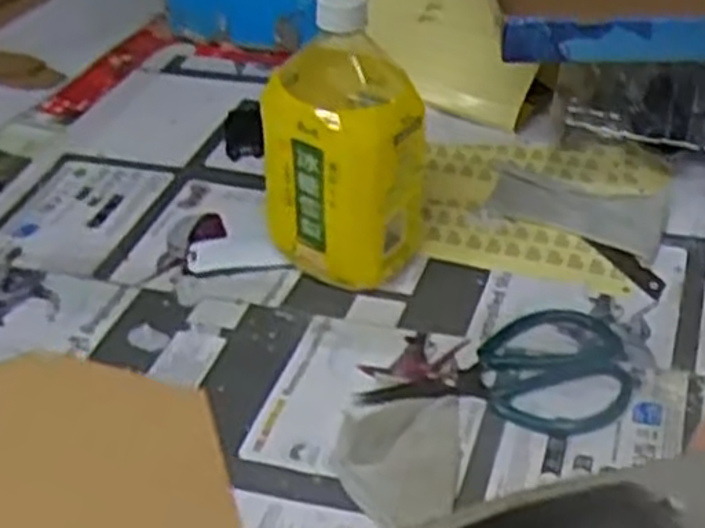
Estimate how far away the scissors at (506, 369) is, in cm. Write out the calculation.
Edge pixels: (369, 390), (600, 429)
True size parallel to the image plane ≈ 14.2 cm
Size in pixels = √((600 − 369)² + (429 − 390)²) = 234 px
Focal length ≈ 990 px
Distance from the camera = focal length × true size ÷ size in pixels = 990 × 14.2 ÷ 234 = 60.1 cm
